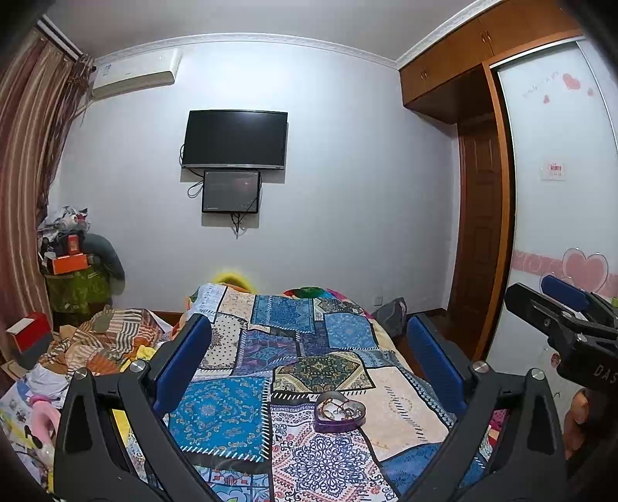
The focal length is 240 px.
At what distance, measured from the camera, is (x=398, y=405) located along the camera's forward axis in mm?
403

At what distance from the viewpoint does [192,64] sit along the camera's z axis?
1321mm

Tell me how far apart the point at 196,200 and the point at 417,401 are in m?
1.671

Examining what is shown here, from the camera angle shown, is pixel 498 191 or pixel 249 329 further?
pixel 498 191

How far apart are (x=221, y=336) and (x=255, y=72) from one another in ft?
6.101

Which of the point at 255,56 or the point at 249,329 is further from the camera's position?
the point at 255,56

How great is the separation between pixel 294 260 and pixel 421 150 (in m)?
1.544

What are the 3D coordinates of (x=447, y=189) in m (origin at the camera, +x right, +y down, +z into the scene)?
(1.380, -0.601, 2.031)

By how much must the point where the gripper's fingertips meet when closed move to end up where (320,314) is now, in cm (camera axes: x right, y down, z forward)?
(4.5, 24.4, 85.9)

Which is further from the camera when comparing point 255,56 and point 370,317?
point 255,56

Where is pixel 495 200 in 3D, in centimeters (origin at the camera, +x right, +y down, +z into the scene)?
(160.1, -41.9, 155.5)

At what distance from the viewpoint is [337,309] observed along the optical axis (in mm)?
1016

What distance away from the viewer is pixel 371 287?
1.963 m

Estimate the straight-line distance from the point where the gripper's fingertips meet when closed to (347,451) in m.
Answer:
0.341

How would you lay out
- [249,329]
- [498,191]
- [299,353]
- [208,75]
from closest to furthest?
[299,353] → [249,329] → [208,75] → [498,191]

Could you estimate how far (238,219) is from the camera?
1.618 metres

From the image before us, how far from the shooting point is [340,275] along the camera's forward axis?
73.67 inches

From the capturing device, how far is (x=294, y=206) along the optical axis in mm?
1702

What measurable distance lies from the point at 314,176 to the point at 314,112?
527mm

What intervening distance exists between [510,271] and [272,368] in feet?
4.224

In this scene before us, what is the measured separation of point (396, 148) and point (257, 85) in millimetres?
1272

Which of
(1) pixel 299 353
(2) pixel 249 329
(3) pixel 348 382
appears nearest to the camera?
(3) pixel 348 382

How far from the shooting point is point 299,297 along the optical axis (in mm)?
1076

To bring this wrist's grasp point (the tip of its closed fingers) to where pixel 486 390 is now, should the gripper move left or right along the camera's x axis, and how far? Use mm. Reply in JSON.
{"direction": "right", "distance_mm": 57}

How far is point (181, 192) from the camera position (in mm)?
1487

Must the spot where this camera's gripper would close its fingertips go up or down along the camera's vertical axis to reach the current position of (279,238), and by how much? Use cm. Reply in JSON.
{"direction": "up", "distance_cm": 11.3}

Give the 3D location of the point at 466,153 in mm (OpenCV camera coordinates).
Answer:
(1559, -949, 1839)
